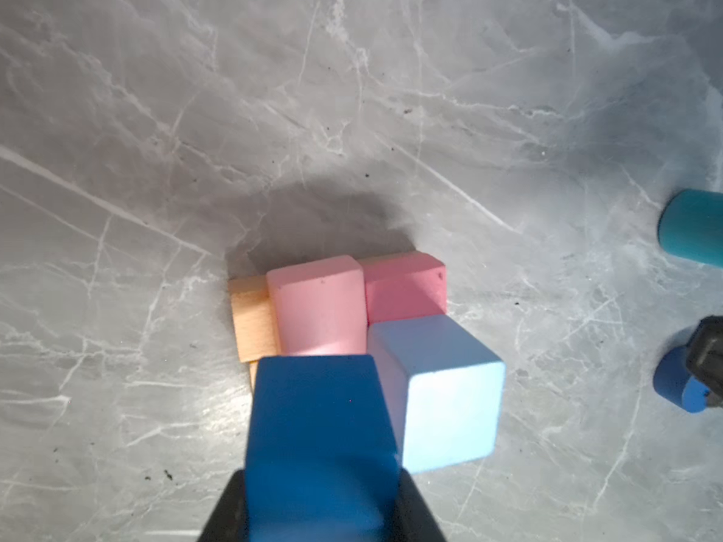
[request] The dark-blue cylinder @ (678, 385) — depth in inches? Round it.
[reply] 9
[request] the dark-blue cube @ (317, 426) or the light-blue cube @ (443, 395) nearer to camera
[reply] dark-blue cube
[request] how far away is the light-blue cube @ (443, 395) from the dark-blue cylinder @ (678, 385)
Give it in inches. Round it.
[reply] 7
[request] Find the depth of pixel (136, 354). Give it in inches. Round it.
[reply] 6
